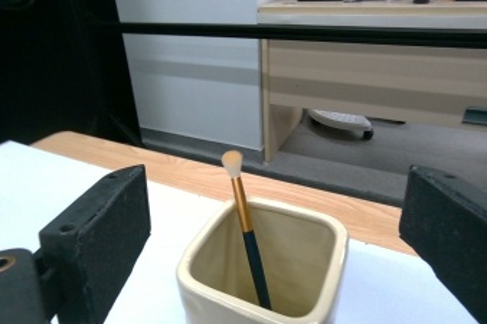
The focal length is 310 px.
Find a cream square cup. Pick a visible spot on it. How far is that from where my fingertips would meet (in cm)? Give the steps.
Where the fingertips would meet: pixel (272, 179), depth ≈ 11.2 cm
Cream square cup: pixel (301, 236), depth ≈ 20.2 cm
Forward = object depth - fingertip depth = 20.2 - 11.2 = 9.0 cm
Right of the fingertips ≈ 2.6 cm
Down from the fingertips ≈ 4.2 cm
Straight-line distance = √(forward² + right² + down²) = √(9.0² + 2.6² + 4.2²) = 10.3 cm
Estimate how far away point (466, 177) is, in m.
1.465
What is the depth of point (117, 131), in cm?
158.1
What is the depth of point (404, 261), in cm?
29.1
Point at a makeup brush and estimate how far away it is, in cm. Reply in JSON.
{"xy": [231, 157], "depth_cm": 20.3}
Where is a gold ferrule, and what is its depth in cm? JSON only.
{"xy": [238, 187], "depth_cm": 20.3}
